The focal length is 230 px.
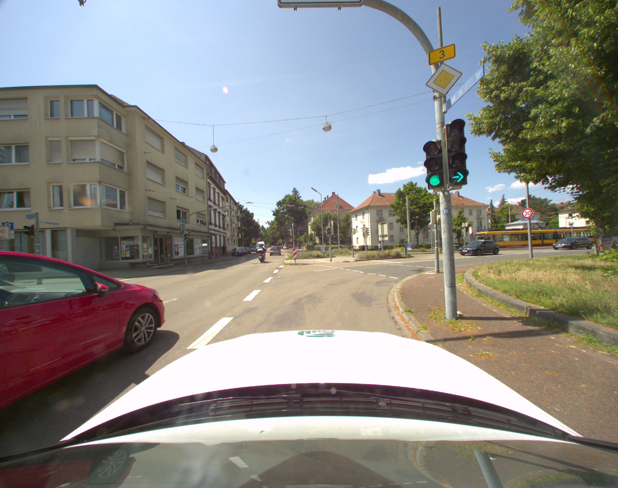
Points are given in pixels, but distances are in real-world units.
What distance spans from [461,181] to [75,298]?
553 cm

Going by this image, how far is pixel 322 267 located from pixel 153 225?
1524 centimetres

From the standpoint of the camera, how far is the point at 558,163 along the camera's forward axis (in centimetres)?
736

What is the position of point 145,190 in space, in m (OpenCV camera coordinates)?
(-13.55, -4.17, 18.72)

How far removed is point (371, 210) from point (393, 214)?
8799 mm

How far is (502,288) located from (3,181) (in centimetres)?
2701

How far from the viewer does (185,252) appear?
1992cm

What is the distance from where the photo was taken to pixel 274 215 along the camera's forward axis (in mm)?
52957

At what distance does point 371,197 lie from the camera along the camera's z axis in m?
56.8

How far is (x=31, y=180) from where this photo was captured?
15190 millimetres

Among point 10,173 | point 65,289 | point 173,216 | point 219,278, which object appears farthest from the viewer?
point 173,216

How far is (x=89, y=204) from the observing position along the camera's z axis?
609 inches

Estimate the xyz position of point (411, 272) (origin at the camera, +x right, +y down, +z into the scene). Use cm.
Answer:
(475, 144, 1123)

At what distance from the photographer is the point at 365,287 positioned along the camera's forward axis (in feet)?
26.0

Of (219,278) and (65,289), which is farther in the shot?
(219,278)

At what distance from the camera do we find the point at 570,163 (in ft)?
22.9

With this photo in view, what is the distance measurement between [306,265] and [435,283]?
9688 mm

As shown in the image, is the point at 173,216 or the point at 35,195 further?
the point at 173,216

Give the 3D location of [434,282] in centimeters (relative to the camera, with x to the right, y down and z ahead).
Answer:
(392, 129, 747)

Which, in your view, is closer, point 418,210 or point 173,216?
point 173,216

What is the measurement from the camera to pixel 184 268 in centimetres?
1950

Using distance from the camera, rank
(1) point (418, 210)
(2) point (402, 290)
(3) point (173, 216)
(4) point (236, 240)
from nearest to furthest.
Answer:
(2) point (402, 290) < (3) point (173, 216) < (1) point (418, 210) < (4) point (236, 240)

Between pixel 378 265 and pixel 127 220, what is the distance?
1867 cm
